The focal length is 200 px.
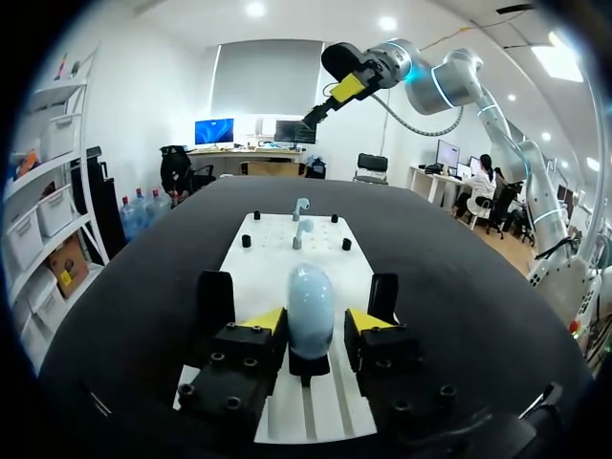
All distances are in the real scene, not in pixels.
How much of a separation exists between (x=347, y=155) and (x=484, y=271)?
247.3cm

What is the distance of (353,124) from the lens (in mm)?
2282

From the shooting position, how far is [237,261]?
0.203 meters

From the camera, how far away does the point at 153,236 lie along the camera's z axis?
23.5cm

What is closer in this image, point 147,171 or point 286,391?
point 286,391

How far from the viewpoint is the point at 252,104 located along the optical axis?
2119 mm

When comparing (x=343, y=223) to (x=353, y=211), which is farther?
(x=353, y=211)

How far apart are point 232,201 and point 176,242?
0.180 m

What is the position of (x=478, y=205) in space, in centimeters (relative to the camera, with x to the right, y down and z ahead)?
(196.3, -34.2, 182.7)

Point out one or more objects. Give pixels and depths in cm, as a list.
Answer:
- earbuds [298,207]: 29.4 cm
- pale blue earbud case [311,298]: 9.4 cm
- white board [273,251]: 23.0 cm

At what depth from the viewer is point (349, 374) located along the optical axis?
0.104 meters

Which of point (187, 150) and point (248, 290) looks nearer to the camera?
point (248, 290)

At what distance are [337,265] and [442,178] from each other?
2304mm

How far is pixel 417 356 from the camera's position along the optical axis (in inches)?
2.49

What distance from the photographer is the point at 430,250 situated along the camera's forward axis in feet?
0.916

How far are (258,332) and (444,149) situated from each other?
3.008 metres

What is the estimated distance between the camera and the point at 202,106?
206.0 cm

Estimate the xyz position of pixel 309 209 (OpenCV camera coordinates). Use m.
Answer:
(-0.012, -0.044, 0.376)
